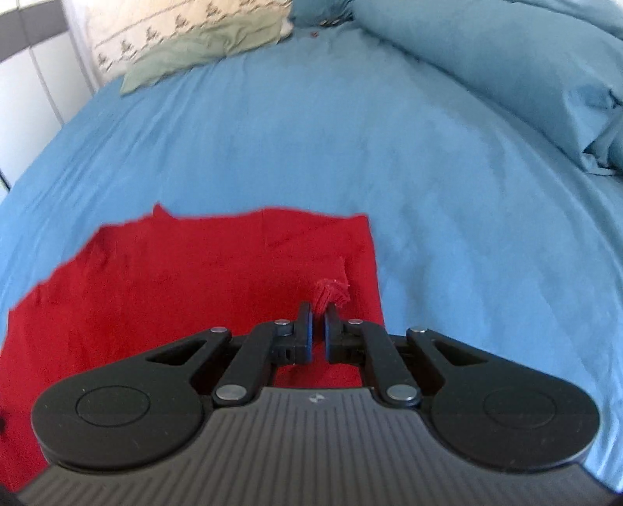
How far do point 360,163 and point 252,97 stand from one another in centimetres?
33.0

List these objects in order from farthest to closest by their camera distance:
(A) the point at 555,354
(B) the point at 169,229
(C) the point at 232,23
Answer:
(C) the point at 232,23 > (B) the point at 169,229 > (A) the point at 555,354

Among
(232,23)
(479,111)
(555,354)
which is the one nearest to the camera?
(555,354)

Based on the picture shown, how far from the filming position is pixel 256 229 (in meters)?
0.219

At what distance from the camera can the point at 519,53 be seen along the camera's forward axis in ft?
0.813

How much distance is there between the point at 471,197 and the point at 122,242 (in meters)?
0.348

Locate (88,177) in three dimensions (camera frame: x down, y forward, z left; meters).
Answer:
(-0.149, 0.442, 0.460)

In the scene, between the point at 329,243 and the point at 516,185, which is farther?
the point at 516,185

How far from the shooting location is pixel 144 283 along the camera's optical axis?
205 millimetres

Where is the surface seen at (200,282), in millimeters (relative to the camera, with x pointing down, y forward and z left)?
(23, 197, 84)

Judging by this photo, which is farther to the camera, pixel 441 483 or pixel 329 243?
pixel 329 243

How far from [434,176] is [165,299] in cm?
28.2

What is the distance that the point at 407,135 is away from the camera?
0.346 m

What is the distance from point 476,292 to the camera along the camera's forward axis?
0.199 meters

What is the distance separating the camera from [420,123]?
0.362 meters

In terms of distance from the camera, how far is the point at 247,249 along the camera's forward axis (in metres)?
0.209

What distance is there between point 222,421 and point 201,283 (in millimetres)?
160

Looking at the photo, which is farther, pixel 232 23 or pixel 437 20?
pixel 232 23

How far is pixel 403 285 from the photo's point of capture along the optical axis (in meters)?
0.215

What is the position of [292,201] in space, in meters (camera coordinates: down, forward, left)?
(-0.051, 0.293, 0.024)

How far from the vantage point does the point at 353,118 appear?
0.396 metres

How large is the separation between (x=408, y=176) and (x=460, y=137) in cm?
12.0

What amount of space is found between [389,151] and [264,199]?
0.159m
